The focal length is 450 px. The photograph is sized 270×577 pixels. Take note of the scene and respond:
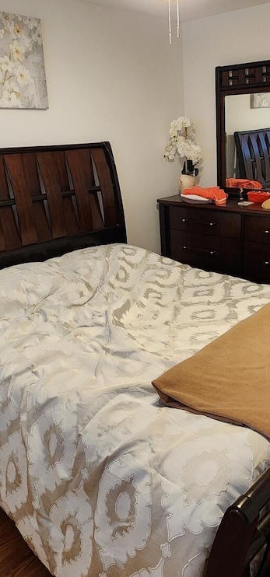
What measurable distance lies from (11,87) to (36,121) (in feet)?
0.82

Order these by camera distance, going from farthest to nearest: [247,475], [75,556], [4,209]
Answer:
1. [4,209]
2. [75,556]
3. [247,475]

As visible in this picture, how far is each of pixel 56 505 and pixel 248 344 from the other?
0.87 meters

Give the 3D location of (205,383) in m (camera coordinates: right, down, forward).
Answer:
(0.24, 0.31, 1.54)

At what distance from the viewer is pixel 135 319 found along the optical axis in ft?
7.47

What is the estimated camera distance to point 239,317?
2119 millimetres

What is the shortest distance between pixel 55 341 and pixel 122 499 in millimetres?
853

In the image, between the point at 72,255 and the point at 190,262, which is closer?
the point at 72,255

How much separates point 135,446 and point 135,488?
11 centimetres

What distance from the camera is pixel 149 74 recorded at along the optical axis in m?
3.40

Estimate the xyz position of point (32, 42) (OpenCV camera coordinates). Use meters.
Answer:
(-0.61, -1.48, 2.64)

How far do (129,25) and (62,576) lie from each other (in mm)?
3287

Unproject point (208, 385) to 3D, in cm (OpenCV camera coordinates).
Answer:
(25, 32, 153)

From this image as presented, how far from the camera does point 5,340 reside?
200cm

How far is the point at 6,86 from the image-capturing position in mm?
2600

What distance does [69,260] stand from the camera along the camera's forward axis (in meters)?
2.65

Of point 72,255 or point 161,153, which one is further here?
point 161,153

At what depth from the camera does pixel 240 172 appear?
11.5 ft

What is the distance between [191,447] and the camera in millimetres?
1258

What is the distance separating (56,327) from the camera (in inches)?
83.3

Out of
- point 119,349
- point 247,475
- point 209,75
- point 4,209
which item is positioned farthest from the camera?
point 209,75

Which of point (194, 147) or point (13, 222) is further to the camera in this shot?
point (194, 147)

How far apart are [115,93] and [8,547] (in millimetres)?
2765
